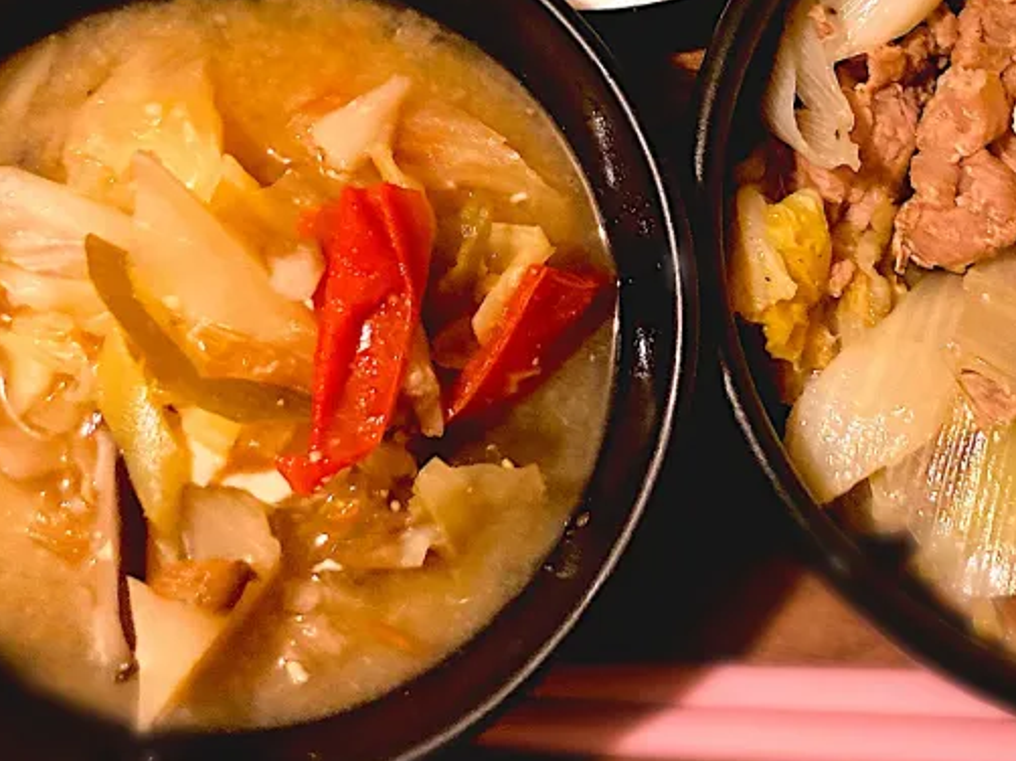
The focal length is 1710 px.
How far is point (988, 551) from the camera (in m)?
0.261
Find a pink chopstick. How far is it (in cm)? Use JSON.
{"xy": [905, 731], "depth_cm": 27.2}
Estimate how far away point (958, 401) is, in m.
0.267
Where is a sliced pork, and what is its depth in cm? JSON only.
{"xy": [986, 98], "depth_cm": 27.7}
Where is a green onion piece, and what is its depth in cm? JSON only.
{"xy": [173, 355], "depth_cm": 24.3}
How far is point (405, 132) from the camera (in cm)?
26.8
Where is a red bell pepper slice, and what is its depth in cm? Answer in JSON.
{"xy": [361, 324], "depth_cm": 24.2}
